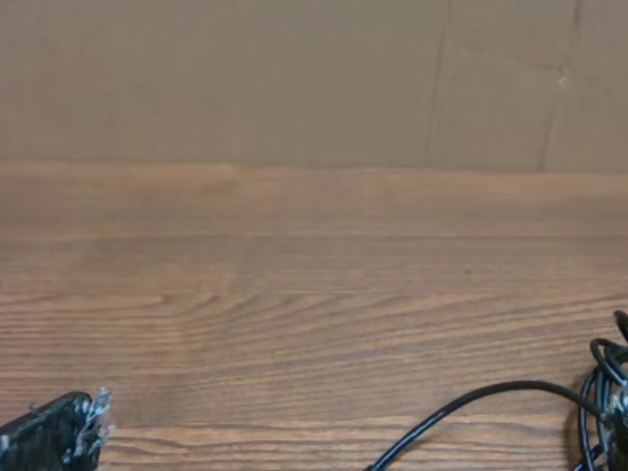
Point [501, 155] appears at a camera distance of 624 mm.
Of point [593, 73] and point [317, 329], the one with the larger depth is point [593, 73].
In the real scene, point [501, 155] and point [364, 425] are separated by 435 mm, point to point.
